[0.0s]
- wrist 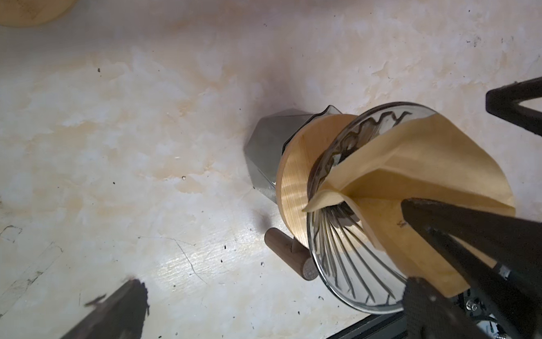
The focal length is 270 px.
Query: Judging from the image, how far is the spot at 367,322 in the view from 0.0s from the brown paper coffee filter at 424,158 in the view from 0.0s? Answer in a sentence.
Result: It comes to 11.9 inches.
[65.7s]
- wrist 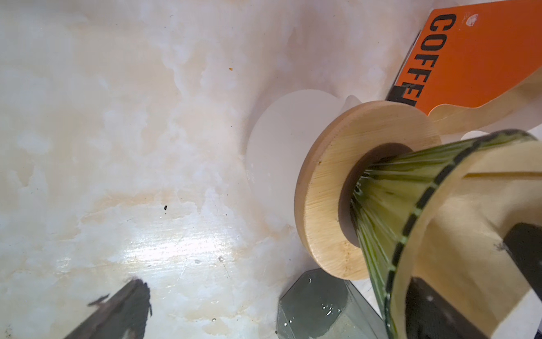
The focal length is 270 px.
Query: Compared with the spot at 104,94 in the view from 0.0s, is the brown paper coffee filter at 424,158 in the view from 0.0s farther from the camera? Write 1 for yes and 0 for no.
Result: 0
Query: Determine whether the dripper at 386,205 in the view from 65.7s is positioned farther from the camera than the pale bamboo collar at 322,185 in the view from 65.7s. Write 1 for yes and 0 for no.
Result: 0
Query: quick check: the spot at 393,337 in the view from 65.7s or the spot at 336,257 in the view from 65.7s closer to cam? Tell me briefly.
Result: The spot at 393,337 in the view from 65.7s, I think.
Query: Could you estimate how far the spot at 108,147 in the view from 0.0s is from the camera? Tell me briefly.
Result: About 9.8 inches.
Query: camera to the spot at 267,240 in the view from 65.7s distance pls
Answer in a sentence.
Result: It's roughly 10.2 inches from the lens.
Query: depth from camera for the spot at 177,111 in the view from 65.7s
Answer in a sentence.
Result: That's 7.6 inches.
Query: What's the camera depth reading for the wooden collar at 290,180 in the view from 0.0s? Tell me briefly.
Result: 7.5 inches or so.
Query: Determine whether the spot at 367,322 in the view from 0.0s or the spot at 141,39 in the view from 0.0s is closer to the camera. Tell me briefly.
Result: The spot at 141,39 in the view from 0.0s.
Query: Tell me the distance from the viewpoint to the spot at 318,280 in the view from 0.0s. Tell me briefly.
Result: 13.5 inches, roughly.
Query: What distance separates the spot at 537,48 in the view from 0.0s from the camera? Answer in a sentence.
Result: I'd say 15.8 inches.
